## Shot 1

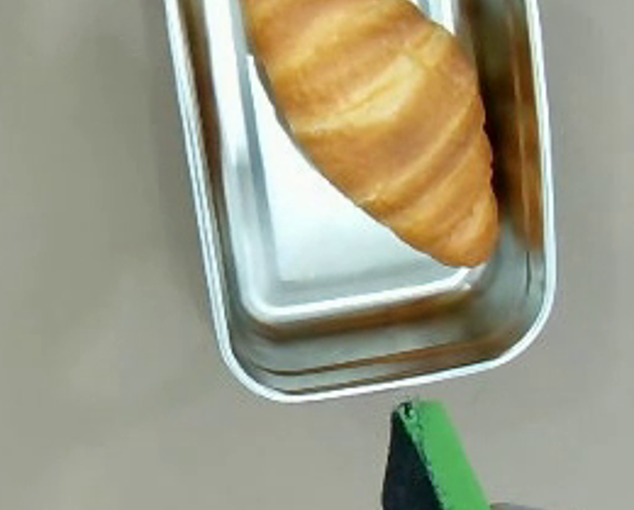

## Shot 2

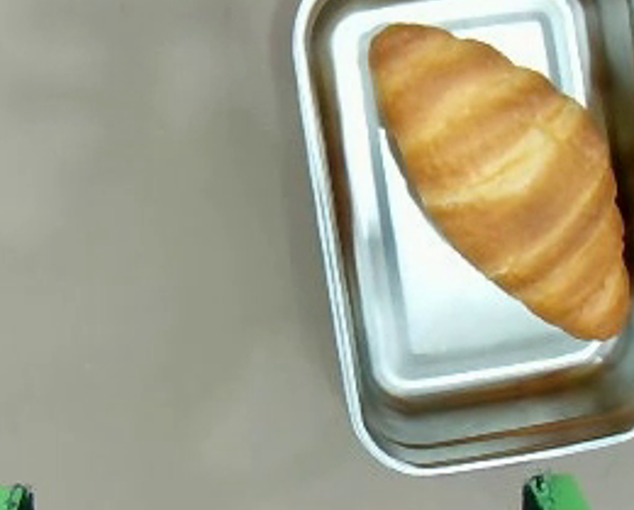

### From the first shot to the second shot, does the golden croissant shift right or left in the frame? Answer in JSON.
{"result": "right"}

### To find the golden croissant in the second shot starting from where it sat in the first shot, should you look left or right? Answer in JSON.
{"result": "right"}

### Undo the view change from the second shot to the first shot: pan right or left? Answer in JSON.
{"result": "left"}

